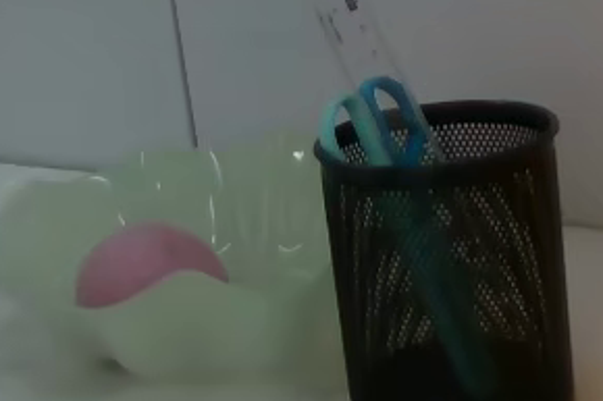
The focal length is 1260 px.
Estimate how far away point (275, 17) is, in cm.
71.5
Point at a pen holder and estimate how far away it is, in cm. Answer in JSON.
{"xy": [470, 219], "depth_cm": 40.8}
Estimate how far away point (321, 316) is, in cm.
48.9
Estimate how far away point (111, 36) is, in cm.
81.1
